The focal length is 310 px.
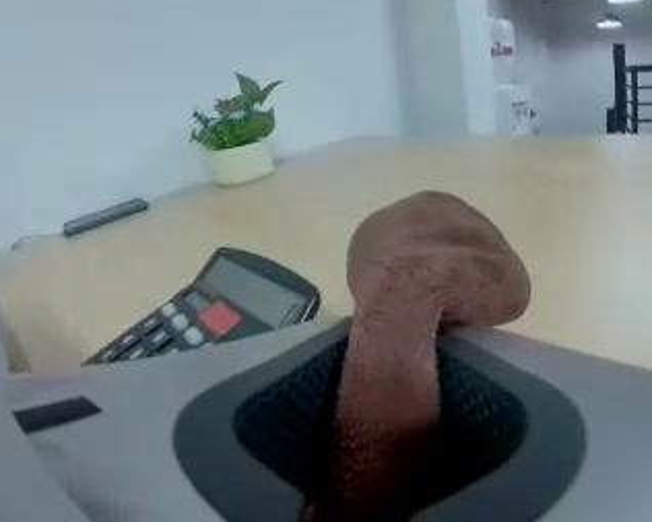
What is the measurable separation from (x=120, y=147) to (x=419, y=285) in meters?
0.700

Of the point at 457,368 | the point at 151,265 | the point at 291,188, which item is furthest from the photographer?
the point at 291,188

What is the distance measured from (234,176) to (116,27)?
15.92 inches

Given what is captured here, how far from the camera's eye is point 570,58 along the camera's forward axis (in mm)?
3216

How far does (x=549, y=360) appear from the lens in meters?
0.067

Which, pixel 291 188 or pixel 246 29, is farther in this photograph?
pixel 246 29

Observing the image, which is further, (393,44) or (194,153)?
(393,44)

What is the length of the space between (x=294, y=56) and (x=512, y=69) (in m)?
1.634

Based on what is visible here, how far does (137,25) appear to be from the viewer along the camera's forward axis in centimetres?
50.0

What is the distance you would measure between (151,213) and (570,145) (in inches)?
32.83

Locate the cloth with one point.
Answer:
(413,310)

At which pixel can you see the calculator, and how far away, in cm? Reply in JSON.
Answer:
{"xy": [199, 306], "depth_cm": 21.6}

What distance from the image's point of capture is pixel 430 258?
0.102 metres

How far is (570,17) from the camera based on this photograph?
9.305 ft

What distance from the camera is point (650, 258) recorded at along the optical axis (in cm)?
17.5

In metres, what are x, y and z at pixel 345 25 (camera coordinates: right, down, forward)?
(0.038, -0.807, 0.872)

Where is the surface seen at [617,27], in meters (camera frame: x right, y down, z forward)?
(4.449, -3.259, 2.467)

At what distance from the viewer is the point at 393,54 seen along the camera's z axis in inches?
42.90

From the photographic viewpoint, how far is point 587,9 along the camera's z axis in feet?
8.526
